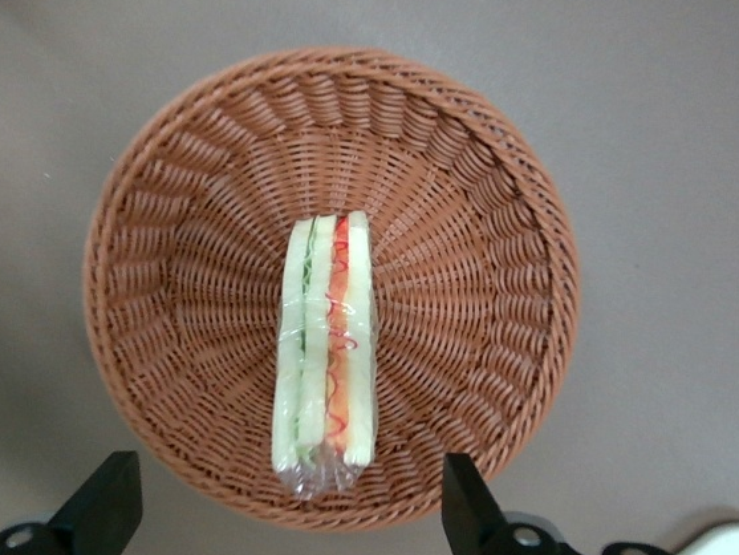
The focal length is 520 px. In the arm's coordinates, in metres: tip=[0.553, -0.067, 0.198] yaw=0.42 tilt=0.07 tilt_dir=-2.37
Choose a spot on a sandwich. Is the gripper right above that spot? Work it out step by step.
Sandwich: at (327, 347)
Where the gripper would land: (322, 357)
Offset right in the picture ≈ 0.003 m
Offset up in the picture ≈ 0.004 m
Picture right, in the arm's axes = (cos(yaw), sin(yaw)) = (cos(0.42), sin(0.42)) = (0.913, 0.408)
Picture up, in the arm's axes = (-sin(yaw), cos(yaw)) = (-0.408, 0.913)
Move = offset right × picture right + offset up × picture up = 0.003 × (0.913, 0.408) + 0.004 × (-0.408, 0.913) = (0.001, 0.005) m
New position = tip + move = (0.553, -0.067) + (0.001, 0.005) = (0.554, -0.062) m
Distance to move = √(0.001² + 0.005²) = 0.005 m
Lined up (within 0.02 m)? 0.005 < 0.02, so yes
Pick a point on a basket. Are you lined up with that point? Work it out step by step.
Basket: at (173, 275)
Where the gripper would land: (322, 357)
Offset right in the picture ≈ -0.108 m
Offset up in the picture ≈ 0.031 m
Picture right, in the arm's axes = (cos(yaw), sin(yaw)) = (cos(0.42), sin(0.42)) = (0.913, 0.408)
Picture up, in the arm's axes = (-sin(yaw), cos(yaw)) = (-0.408, 0.913)
Move = offset right × picture right + offset up × picture up = -0.108 × (0.913, 0.408) + 0.031 × (-0.408, 0.913) = (-0.111, -0.016) m
New position = tip + move = (0.553, -0.067) + (-0.111, -0.016) = (0.442, -0.083) m
Distance to move = √((-0.111)² + (-0.016)²) = 0.112 m
Lined up (within 0.02 m)? 0.112 ≥ 0.02, so no
